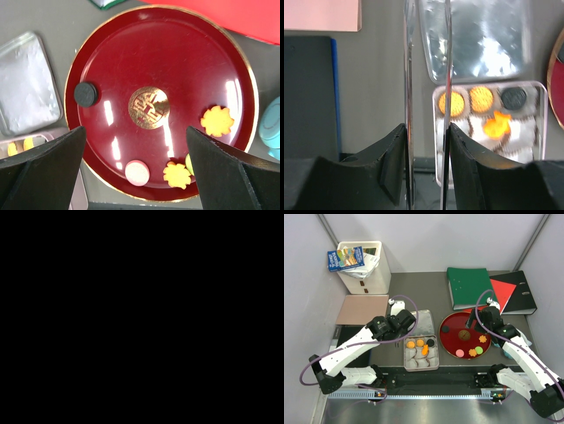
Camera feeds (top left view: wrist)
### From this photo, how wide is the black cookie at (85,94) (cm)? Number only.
4.5

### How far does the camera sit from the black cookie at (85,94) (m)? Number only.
0.302

